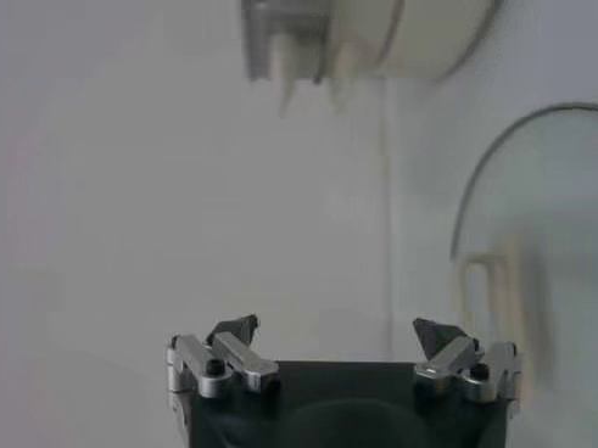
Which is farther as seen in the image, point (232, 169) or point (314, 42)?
point (232, 169)

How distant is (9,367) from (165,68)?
20.75 inches

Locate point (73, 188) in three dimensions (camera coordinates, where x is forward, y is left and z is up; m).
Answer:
(0.649, 0.354, 0.056)

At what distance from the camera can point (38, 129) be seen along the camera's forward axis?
64.7cm

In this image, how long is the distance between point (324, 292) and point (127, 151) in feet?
1.279

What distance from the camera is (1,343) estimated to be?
0.641m

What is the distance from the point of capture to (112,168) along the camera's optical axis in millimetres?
651

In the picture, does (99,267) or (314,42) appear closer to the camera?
(314,42)

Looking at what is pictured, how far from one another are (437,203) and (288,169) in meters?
0.272

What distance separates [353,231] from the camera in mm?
664

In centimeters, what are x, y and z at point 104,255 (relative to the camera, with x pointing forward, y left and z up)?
(64.9, 30.7, -4.9)

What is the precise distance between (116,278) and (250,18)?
1.565 ft

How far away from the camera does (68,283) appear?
2.120 ft

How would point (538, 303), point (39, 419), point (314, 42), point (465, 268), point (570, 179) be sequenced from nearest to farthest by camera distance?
point (570, 179) → point (538, 303) → point (314, 42) → point (465, 268) → point (39, 419)

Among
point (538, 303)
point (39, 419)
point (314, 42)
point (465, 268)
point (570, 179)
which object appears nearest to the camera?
point (570, 179)

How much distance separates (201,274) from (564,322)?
1.687ft

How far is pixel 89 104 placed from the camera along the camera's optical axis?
65.0cm

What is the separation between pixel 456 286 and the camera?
430mm

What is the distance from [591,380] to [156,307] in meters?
0.580

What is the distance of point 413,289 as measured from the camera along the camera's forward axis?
562 mm

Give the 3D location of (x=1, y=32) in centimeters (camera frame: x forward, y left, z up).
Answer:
(64.0, 45.7, 29.5)

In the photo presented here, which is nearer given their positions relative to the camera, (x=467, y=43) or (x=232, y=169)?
(x=467, y=43)

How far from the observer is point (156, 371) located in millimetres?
648
